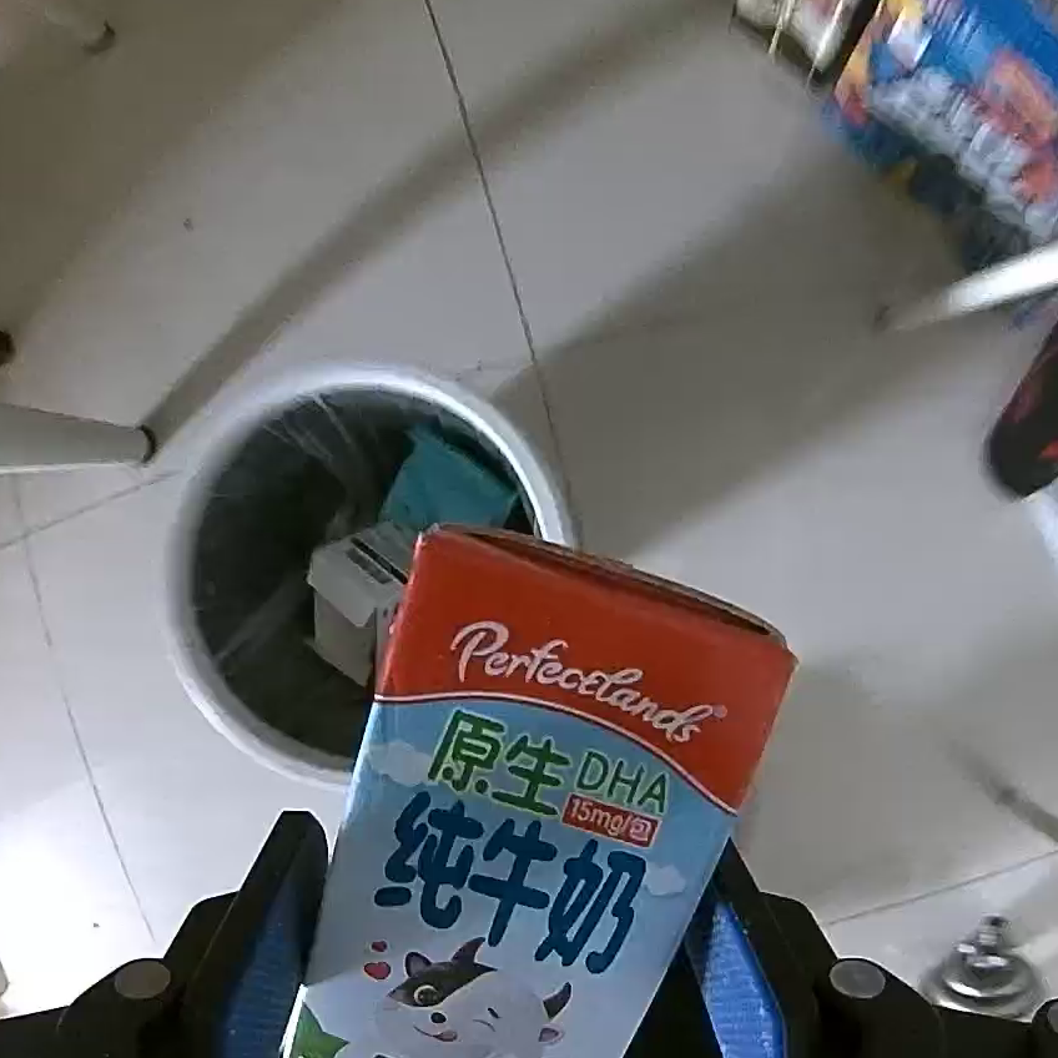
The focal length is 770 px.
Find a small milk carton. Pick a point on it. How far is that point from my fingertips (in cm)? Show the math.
Where the fingertips would meet: pixel (500, 845), depth ≈ 12.9 cm
Small milk carton: pixel (568, 727), depth ≈ 9.2 cm
Forward = object depth - fingertip depth = 9.2 - 12.9 = -3.7 cm
Right of the fingertips ≈ 0.8 cm
Down from the fingertips ≈ -2.5 cm
Straight-line distance = √(forward² + right² + down²) = √((-3.7)² + 0.8² + (-2.5)²) = 4.5 cm
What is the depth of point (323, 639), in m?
0.555
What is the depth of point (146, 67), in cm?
68.1
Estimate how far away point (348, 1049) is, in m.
0.101
